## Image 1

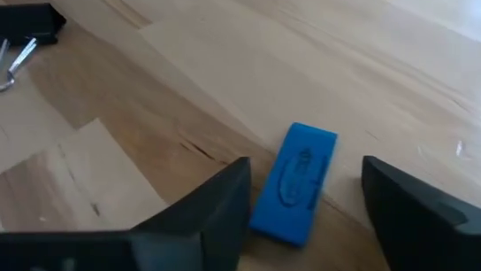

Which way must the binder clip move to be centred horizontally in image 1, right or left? right
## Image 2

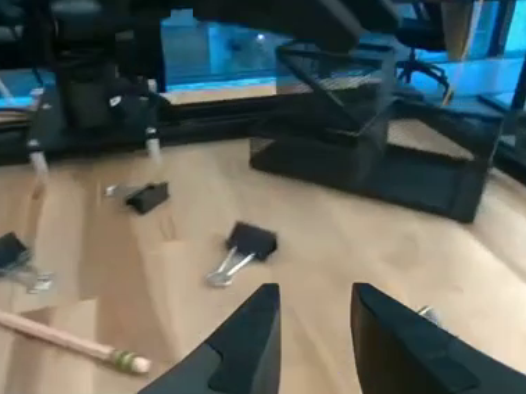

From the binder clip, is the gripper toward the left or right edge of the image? right
